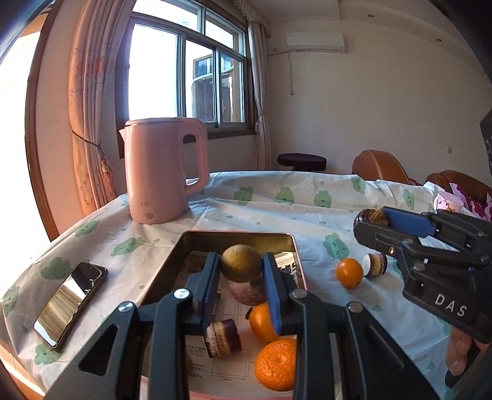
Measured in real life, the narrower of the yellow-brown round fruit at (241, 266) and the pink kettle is the yellow-brown round fruit.
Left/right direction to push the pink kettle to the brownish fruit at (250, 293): right.
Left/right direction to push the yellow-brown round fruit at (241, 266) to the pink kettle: left.
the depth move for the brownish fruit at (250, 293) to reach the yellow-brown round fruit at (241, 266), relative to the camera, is closer
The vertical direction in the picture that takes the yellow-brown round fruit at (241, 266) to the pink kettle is up.
